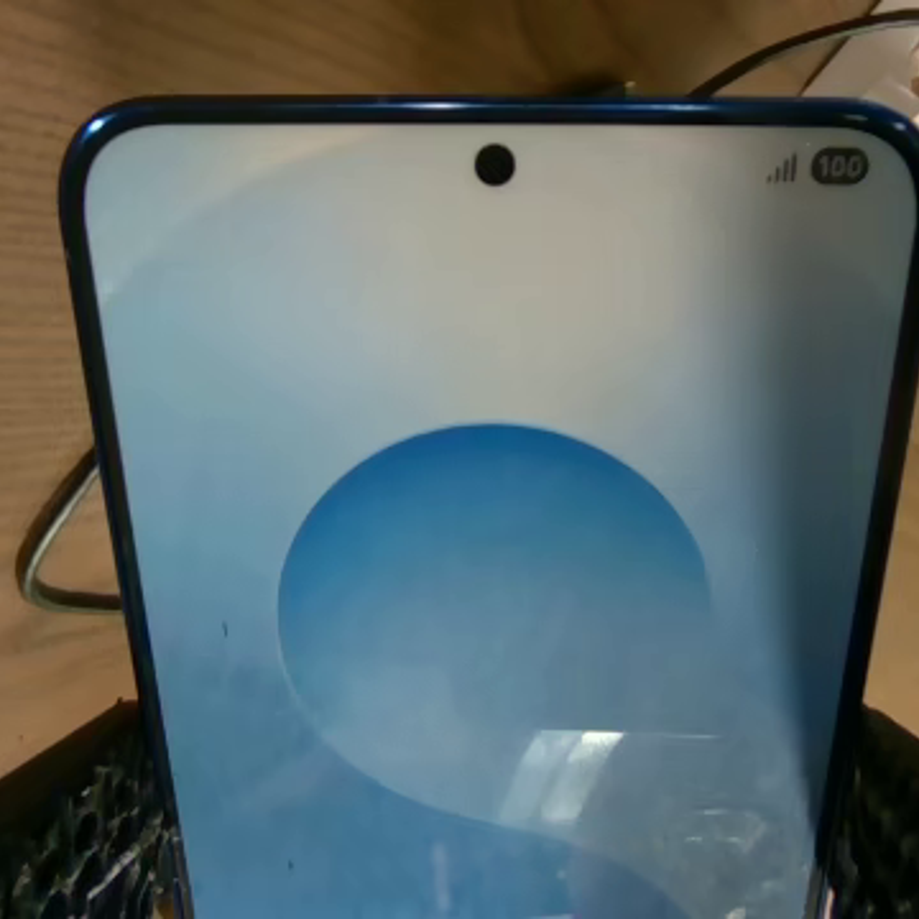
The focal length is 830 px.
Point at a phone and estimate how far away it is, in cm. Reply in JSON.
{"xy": [504, 340], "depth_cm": 7.2}
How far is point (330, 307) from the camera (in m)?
0.072
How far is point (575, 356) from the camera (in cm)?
7.2
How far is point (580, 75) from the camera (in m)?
0.244
